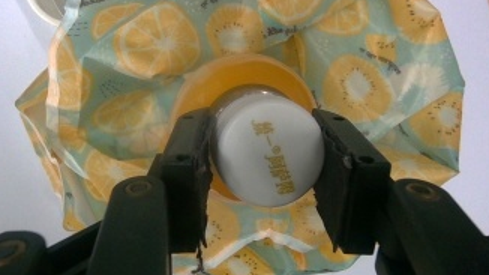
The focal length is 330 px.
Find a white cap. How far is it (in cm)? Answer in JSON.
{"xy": [269, 152], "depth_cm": 8.9}
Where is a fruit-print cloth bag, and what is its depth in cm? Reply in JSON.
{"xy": [312, 5], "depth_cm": 20.9}
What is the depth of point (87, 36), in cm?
17.6
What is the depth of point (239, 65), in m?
0.132
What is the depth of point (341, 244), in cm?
8.2
